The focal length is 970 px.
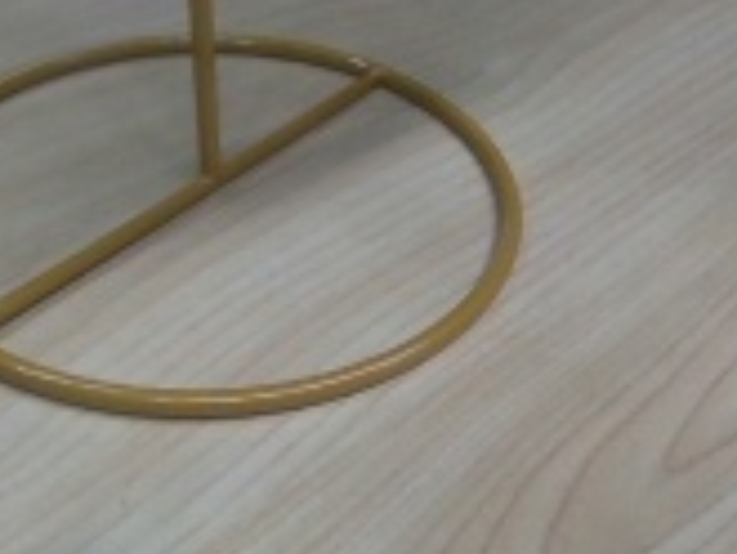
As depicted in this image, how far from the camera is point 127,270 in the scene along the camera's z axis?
22.5 centimetres

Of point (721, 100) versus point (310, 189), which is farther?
point (721, 100)

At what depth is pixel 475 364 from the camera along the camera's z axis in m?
0.21

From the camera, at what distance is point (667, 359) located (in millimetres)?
216

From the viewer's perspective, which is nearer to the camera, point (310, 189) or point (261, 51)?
point (310, 189)

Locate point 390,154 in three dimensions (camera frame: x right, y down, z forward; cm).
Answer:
(0.6, -3.4, 27.2)

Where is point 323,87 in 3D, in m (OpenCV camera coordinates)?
(-0.014, -0.058, 0.300)

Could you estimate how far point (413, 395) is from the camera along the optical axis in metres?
0.20

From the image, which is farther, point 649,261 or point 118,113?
point 118,113

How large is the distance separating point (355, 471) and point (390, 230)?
78mm

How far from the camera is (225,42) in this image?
1.025 feet

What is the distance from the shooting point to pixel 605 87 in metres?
0.31

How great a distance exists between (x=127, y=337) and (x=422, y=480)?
71 mm

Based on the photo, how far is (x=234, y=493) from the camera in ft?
0.58

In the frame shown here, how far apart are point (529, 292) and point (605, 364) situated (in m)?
0.03

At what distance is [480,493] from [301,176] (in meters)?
0.11

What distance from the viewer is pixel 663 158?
282mm

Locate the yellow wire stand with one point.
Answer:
(203, 216)
